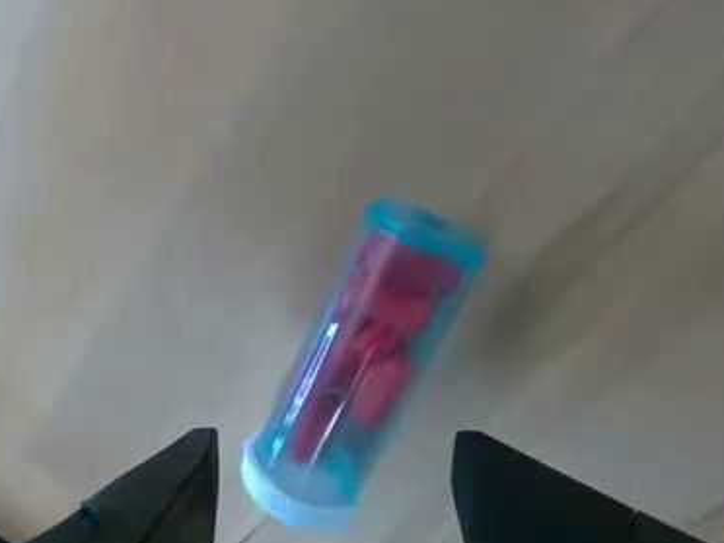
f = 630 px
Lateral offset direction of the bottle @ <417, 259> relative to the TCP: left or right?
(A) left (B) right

B

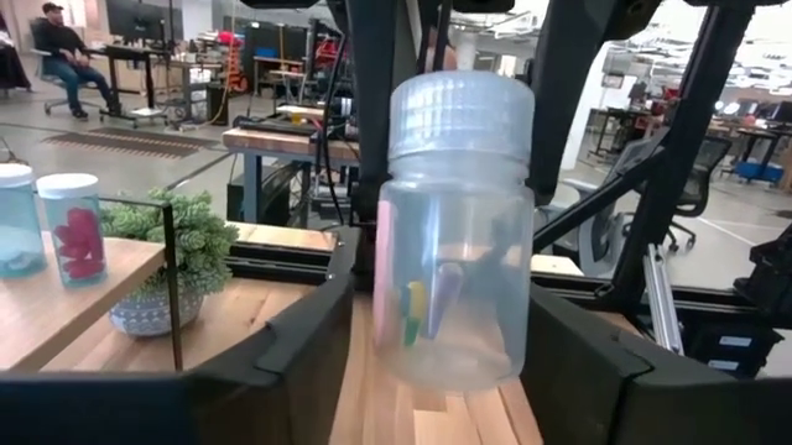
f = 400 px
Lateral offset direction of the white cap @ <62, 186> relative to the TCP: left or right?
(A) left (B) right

A

